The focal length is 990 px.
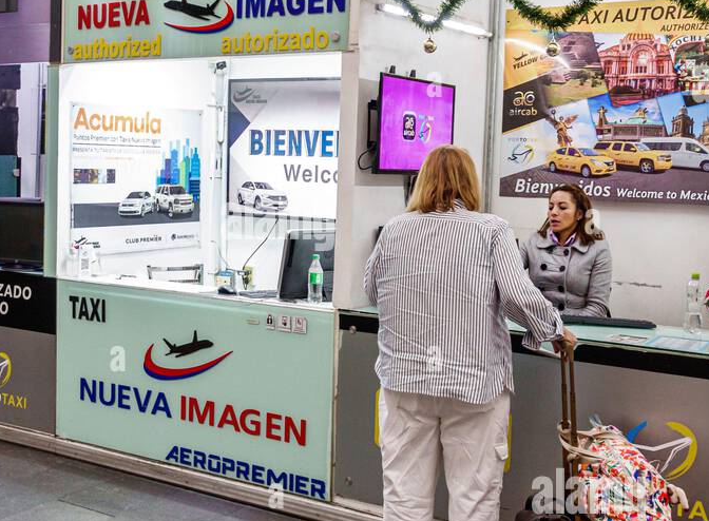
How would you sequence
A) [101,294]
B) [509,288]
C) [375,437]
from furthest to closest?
[101,294], [375,437], [509,288]

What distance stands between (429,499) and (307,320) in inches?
43.0

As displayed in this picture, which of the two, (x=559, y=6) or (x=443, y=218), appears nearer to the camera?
(x=443, y=218)

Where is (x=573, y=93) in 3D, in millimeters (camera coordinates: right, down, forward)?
(1170, -899, 5440)

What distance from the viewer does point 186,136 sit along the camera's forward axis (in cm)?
551

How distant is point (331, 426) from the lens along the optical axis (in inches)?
161

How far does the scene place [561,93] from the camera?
17.9 feet

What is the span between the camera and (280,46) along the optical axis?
13.8 feet

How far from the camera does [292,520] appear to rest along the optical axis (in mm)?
4136

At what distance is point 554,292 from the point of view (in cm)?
465

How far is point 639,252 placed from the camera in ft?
17.6

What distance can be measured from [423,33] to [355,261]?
1159 mm

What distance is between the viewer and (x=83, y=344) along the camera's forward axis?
4807 mm

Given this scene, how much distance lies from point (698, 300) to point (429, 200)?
2.14 meters

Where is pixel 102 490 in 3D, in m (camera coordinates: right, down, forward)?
(-1.14, 1.05, 4.40)

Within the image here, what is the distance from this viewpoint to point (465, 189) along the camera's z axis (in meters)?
3.30

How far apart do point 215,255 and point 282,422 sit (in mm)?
1683

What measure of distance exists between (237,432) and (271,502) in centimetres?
34

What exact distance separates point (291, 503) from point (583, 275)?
1677 mm

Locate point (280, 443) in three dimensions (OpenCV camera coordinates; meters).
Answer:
(-0.32, 0.79, 4.22)

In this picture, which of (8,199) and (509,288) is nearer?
(509,288)

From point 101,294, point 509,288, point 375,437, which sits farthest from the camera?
point 101,294

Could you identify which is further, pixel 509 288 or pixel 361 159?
pixel 361 159
